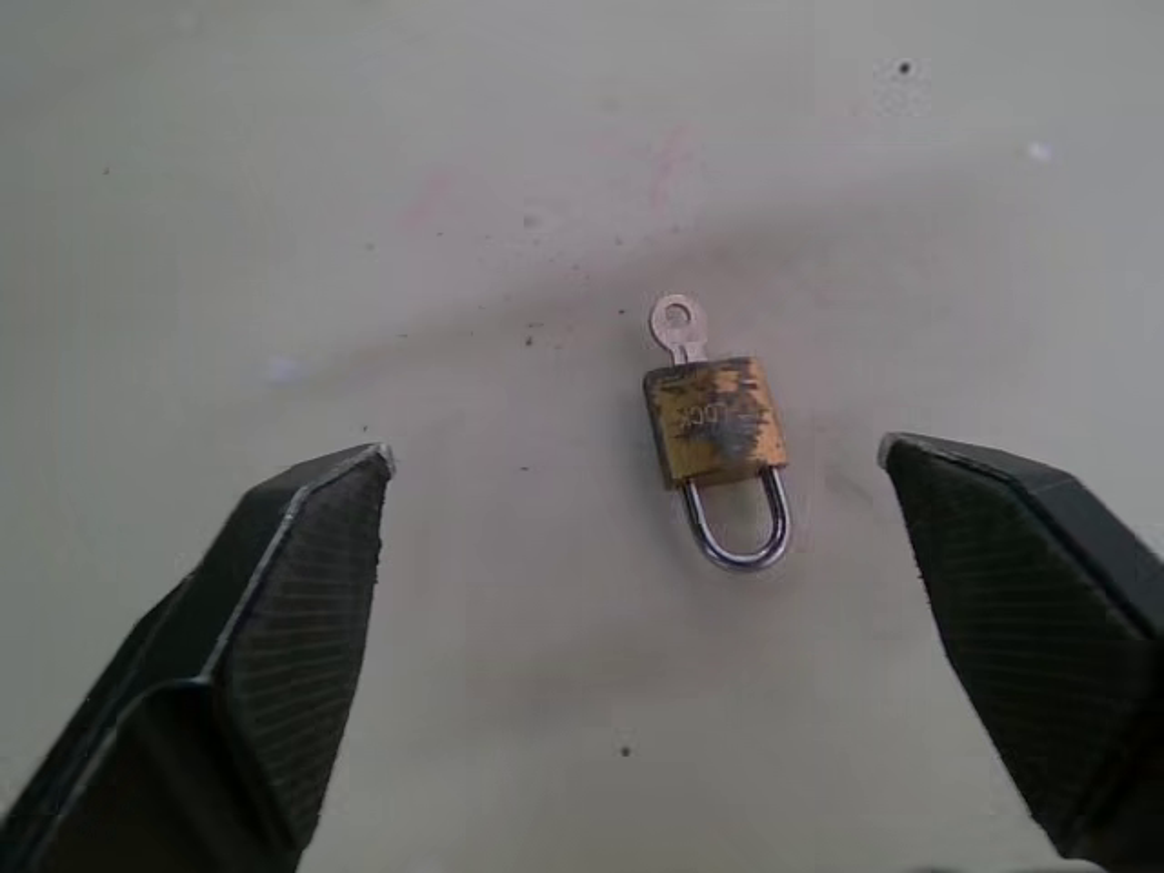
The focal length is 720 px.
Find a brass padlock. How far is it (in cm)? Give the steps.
Location: (713, 410)
Edges: (656, 446), (776, 416)
Apparent size = sqrt((776 - 656)^2 + (446 - 416)^2) = 124 px
Physical size ≈ 2.3 cm
Depth = focal length * physical size / apparent size = 720 * 2.3 / 124 = 13.4 cm
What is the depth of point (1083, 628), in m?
0.064
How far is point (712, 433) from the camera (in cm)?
13.6
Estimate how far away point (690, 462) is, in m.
0.135
